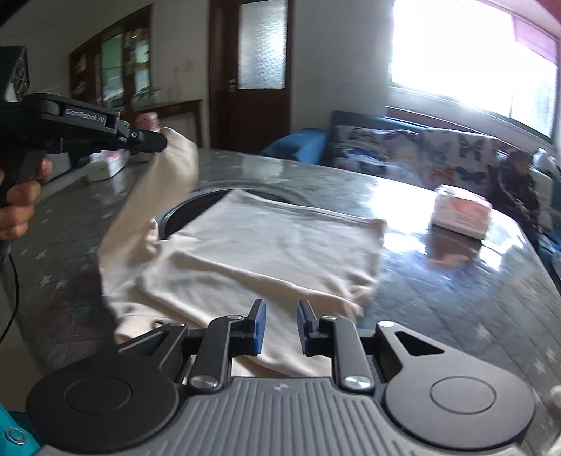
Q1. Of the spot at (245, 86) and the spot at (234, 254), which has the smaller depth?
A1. spot at (234, 254)

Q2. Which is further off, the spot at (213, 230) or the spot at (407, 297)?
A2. spot at (213, 230)

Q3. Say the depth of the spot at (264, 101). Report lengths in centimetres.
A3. 214.5

